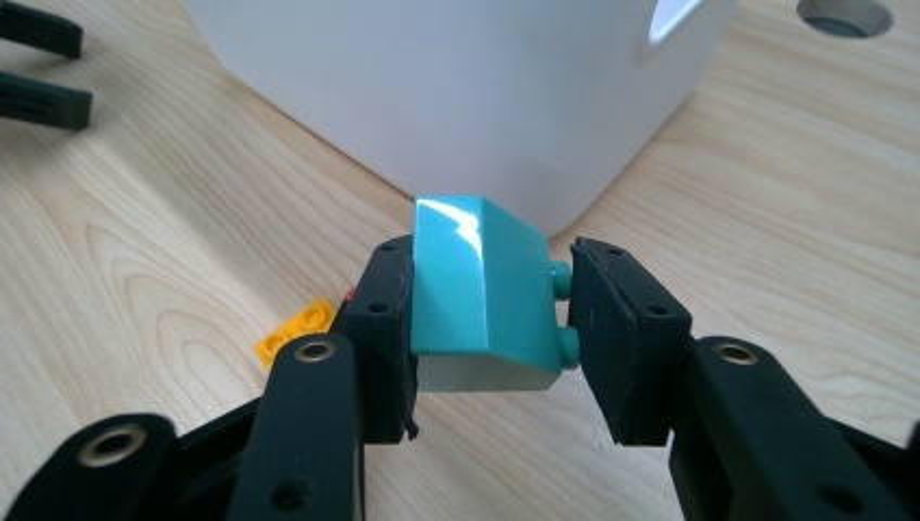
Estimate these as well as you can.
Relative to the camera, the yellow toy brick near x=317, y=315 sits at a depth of 7 inches.
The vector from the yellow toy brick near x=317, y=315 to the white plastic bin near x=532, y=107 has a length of 4 inches.
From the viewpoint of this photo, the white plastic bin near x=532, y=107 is 5 inches away.
